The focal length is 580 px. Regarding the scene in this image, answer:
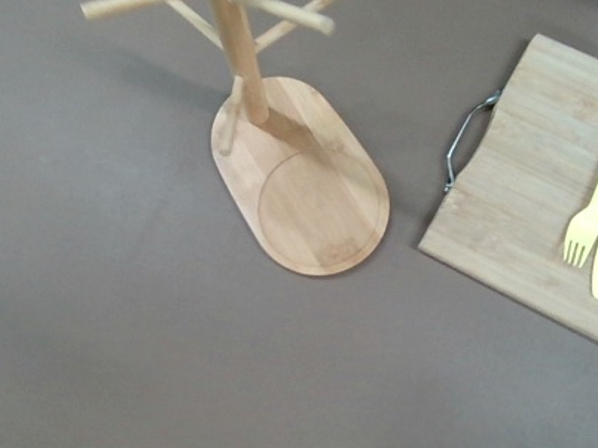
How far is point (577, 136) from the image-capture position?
579 mm

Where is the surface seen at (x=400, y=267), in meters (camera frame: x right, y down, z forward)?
(0.099, 0.043, 0.576)

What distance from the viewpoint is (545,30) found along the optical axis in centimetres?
62.0

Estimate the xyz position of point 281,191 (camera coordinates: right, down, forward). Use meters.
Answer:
(-0.018, -0.032, 0.587)

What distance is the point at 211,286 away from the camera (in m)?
0.579

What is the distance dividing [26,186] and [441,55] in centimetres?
46.0

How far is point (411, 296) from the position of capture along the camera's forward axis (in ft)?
1.868

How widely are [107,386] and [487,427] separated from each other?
372 millimetres

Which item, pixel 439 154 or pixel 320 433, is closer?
pixel 320 433

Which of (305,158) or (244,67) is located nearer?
(244,67)

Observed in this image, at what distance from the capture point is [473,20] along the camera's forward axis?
627 mm

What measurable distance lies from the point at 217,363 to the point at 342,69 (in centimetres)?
32.9

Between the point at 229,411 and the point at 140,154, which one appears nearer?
the point at 229,411

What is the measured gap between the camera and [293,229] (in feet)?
1.901

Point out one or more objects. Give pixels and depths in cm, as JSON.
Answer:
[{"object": "rack", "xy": [289, 170], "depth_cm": 59.1}]

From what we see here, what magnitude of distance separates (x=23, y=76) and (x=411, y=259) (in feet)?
1.546

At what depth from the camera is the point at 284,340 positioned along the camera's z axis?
1.854ft

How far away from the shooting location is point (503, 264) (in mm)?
557
